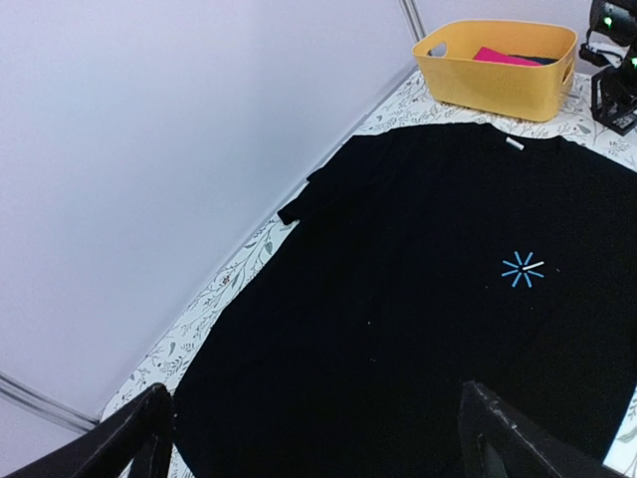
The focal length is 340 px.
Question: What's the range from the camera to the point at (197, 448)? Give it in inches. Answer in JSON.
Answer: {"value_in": 14.6}

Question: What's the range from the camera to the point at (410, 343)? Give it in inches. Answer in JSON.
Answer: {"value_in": 14.0}

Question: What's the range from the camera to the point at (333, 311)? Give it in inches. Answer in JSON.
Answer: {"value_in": 16.9}

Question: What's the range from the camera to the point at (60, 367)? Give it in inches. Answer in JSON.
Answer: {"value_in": 17.2}

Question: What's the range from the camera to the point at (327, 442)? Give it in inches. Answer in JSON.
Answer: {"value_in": 12.5}

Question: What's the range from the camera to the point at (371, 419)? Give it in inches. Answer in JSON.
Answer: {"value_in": 12.5}

